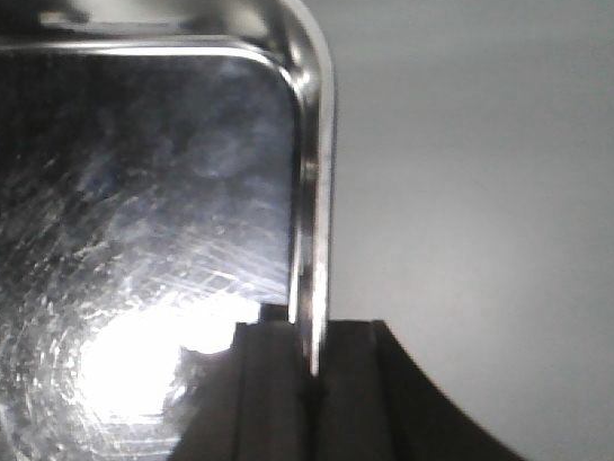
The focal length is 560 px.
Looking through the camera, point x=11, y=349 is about 15cm away.
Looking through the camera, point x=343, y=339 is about 10cm away.
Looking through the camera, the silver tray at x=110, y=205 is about 15cm away.
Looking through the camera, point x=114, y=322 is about 15cm away.
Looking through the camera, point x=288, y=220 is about 15cm away.
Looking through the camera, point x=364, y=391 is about 9cm away.
